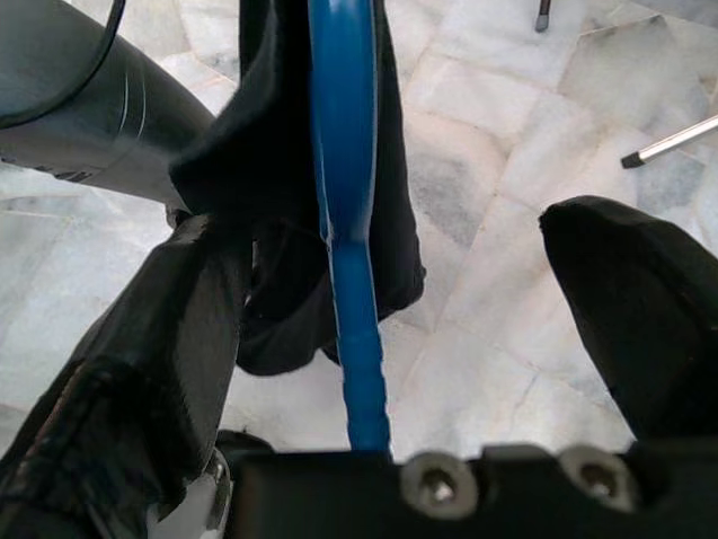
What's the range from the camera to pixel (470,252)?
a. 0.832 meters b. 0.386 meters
a. 0.832 meters
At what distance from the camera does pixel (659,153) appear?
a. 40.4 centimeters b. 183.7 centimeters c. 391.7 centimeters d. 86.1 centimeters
d. 86.1 centimeters
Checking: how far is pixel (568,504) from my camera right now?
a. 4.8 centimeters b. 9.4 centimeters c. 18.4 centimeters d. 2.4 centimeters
a. 4.8 centimeters
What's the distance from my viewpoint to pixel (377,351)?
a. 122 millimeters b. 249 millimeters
a. 122 millimeters
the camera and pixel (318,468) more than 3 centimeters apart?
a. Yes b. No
a. Yes
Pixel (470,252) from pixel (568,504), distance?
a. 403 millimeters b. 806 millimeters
b. 806 millimeters
